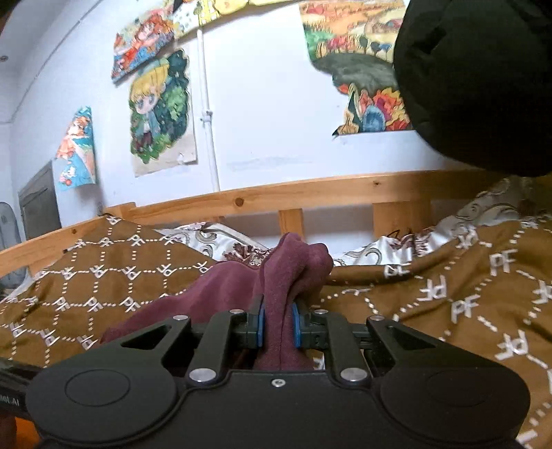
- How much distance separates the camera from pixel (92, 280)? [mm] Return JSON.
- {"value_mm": 387}
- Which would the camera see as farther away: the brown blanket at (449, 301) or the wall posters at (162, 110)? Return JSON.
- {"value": "wall posters"}
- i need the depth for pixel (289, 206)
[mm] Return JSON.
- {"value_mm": 514}
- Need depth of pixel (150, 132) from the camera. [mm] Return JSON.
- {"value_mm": 647}
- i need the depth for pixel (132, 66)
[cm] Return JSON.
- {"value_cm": 60.1}
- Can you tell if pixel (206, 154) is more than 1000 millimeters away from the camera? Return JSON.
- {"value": false}
